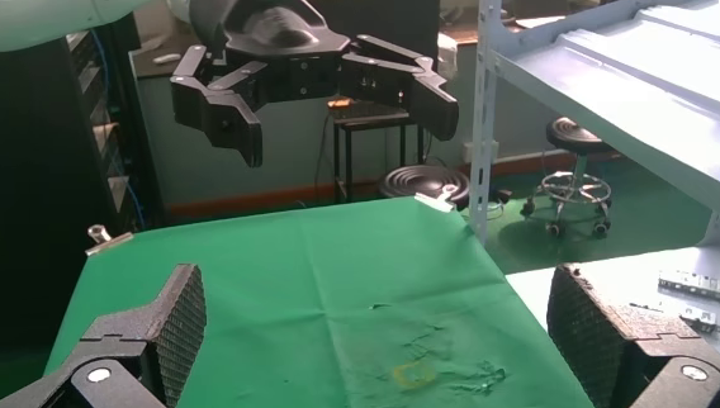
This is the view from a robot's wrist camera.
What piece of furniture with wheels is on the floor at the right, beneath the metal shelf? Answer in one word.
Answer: Stool
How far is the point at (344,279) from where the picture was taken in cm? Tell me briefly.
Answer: The camera is 70.3 cm from the point at (344,279).
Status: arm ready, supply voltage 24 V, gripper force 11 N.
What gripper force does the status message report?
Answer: The reported gripper force is 11 N.
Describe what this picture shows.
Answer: A robot gripper hangs above a table covered with a creased green cloth, with a metal shelf to the right and the jaws of another gripper at the near edge.
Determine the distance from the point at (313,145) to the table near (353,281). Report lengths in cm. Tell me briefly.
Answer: About 176.4 cm.
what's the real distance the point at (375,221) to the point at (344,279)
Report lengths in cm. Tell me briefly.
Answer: Roughly 15.1 cm.
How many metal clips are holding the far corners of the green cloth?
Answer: There are two metal clips.
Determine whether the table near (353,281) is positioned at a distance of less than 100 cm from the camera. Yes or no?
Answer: Yes
